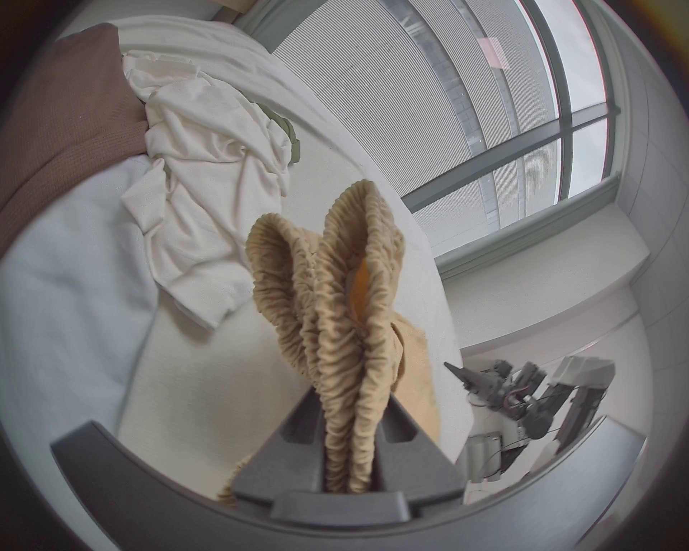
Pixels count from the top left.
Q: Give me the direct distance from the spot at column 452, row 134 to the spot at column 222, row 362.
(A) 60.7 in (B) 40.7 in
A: A
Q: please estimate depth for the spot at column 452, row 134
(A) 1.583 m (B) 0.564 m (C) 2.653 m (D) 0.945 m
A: D
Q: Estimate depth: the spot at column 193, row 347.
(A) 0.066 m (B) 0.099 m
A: B
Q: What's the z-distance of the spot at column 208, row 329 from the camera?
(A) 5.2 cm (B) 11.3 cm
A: B
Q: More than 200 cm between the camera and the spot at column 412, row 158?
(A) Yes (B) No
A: B
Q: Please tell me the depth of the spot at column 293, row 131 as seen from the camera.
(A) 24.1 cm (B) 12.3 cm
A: A
